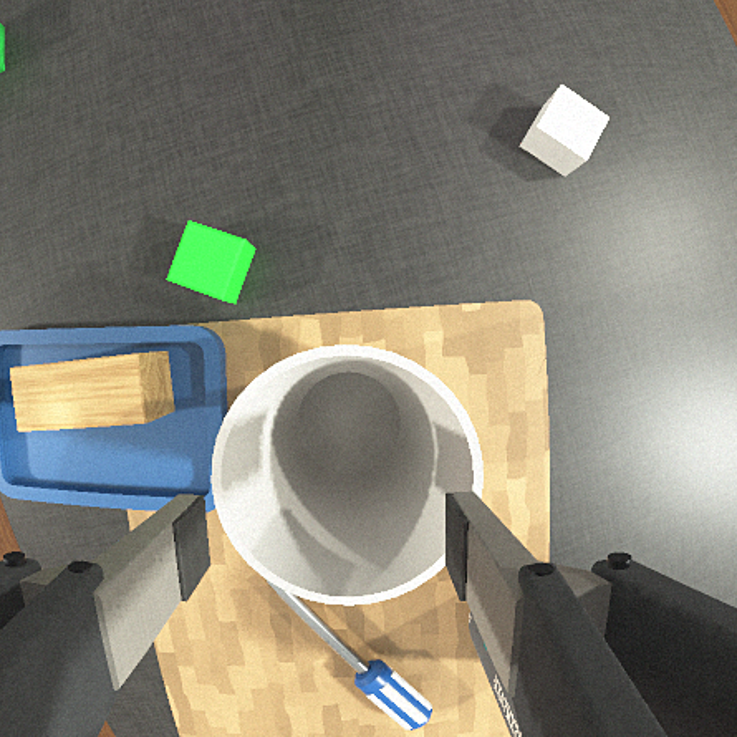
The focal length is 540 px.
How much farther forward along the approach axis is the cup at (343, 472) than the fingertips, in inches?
Around 4.8 in to go.
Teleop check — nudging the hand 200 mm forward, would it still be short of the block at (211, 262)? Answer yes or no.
No.
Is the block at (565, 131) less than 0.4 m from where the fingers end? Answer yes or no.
Yes.
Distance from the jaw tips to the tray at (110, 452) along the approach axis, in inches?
I'd say 4.7 in.
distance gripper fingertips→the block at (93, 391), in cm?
Looks like 13.7 cm.
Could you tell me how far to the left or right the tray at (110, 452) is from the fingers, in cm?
12.2 cm left.
